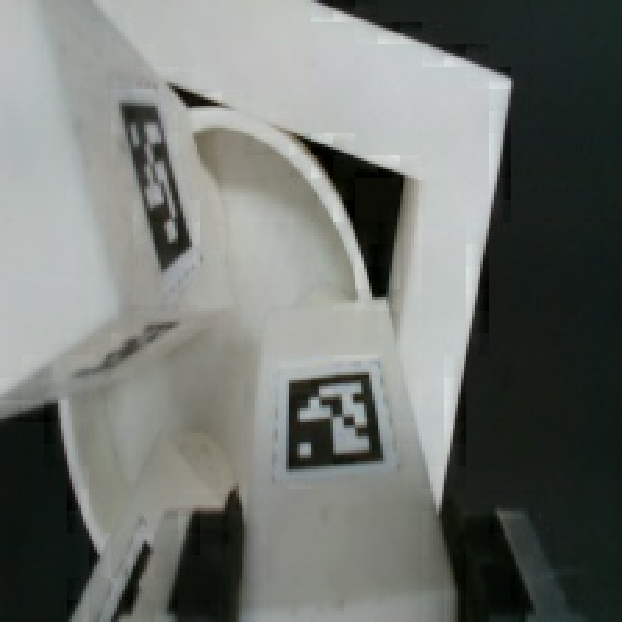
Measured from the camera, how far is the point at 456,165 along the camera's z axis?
0.13 metres

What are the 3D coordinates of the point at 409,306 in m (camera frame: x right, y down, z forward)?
(0.028, 0.000, 0.132)

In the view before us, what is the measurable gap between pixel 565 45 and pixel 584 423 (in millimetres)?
78

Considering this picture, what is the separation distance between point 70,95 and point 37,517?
0.476ft

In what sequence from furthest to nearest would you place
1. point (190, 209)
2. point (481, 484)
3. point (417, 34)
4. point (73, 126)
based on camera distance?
1. point (481, 484)
2. point (417, 34)
3. point (190, 209)
4. point (73, 126)

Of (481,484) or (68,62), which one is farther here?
(481,484)

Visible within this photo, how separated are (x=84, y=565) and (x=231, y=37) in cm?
13.8

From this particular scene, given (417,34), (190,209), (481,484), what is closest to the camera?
(190,209)

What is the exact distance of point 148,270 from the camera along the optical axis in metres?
0.09

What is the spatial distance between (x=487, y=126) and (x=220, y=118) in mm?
76

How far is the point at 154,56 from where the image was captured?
124mm

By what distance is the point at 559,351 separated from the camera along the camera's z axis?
0.16 m

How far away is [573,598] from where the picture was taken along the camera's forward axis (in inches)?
6.88

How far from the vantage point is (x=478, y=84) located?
123 millimetres

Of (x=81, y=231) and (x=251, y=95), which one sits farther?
(x=251, y=95)

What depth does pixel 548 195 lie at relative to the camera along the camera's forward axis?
153 millimetres

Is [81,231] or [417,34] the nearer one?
[81,231]

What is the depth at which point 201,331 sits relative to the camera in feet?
0.51

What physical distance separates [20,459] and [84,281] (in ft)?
0.43

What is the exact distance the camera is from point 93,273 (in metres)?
0.07

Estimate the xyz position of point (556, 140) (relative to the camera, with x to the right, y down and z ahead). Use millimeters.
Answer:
(83, -32, 151)

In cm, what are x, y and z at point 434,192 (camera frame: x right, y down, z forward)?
(3.4, -1.8, 12.7)
